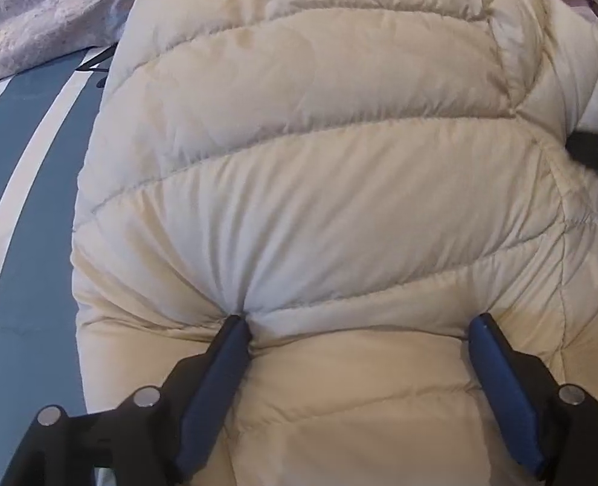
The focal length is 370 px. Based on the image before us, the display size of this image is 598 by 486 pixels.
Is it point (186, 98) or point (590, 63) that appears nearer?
point (186, 98)

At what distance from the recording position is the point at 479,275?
4.39 inches

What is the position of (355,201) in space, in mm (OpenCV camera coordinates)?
(16, -12, 104)

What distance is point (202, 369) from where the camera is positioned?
0.298ft

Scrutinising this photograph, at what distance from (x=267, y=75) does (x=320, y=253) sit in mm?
56

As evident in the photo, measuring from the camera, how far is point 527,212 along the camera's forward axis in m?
0.110

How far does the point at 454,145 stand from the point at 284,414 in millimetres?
98

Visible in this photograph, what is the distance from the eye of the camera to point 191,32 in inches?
4.50

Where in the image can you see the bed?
(2, 259)

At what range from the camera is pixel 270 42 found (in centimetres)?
10.9

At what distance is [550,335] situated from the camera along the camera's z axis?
0.110 m

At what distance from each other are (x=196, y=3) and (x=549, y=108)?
0.156 meters

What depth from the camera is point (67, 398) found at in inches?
5.63

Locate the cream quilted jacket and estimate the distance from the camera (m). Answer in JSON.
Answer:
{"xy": [340, 175], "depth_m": 0.104}

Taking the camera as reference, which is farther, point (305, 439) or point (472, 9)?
point (472, 9)

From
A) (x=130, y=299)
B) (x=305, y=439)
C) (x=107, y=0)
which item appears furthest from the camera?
(x=107, y=0)

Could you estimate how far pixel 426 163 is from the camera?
106mm

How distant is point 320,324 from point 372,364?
0.020 metres

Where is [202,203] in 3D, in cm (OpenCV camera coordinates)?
(-2.9, -1.2, 10.8)
